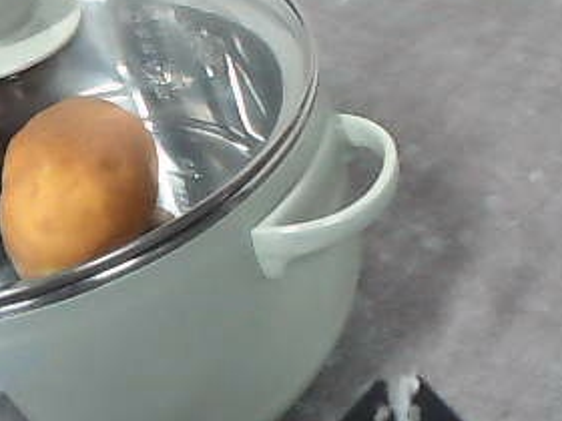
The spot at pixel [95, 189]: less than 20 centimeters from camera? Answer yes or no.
no
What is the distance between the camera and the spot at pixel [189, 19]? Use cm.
42.5
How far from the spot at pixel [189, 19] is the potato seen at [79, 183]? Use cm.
9.7
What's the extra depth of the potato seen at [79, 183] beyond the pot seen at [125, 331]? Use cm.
7.6
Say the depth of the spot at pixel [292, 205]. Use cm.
32.5
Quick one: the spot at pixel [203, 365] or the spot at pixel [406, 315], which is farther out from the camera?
spot at pixel [406, 315]
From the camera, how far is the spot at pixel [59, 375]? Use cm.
30.6
